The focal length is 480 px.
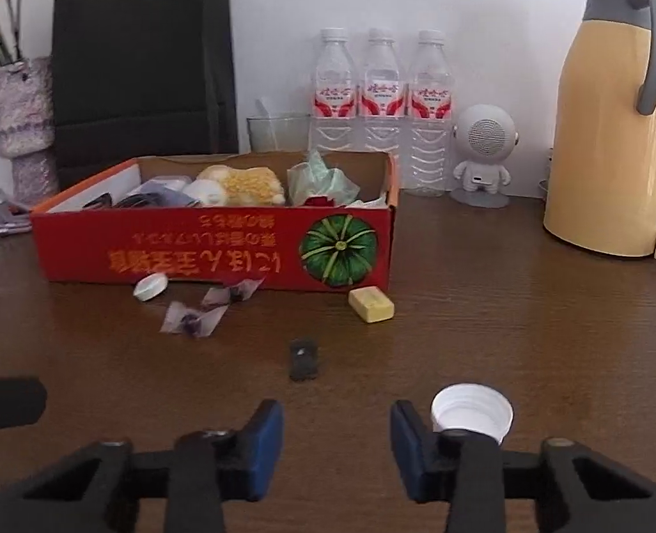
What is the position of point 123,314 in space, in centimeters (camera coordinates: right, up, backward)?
(-15.9, -3.5, -34.5)

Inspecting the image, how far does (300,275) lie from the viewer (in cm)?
36.7

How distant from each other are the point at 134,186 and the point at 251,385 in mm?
400

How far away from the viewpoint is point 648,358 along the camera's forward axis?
0.276 meters

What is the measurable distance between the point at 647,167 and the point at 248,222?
39.2 cm

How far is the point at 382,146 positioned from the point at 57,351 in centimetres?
45.8

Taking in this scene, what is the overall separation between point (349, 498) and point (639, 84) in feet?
1.459

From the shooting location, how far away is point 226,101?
0.620 m

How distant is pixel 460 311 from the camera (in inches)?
13.56

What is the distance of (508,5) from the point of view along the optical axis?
548 mm

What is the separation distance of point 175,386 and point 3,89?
1.952ft

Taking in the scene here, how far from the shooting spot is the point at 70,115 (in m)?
0.577

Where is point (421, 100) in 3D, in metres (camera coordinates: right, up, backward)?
(0.117, 0.212, -0.572)

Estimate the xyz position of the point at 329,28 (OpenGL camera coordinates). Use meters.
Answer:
(0.001, 0.327, -0.595)

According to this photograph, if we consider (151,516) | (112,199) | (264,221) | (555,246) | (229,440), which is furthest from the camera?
(112,199)

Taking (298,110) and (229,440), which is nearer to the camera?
(229,440)

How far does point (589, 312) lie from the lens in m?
0.336

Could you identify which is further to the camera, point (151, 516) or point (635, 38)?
point (635, 38)

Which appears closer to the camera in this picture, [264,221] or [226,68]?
[264,221]

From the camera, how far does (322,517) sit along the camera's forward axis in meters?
0.183

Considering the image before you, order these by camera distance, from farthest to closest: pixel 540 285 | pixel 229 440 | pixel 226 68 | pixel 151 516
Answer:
pixel 226 68 > pixel 540 285 > pixel 151 516 > pixel 229 440

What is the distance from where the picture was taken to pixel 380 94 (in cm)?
57.6

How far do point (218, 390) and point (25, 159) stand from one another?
0.586m
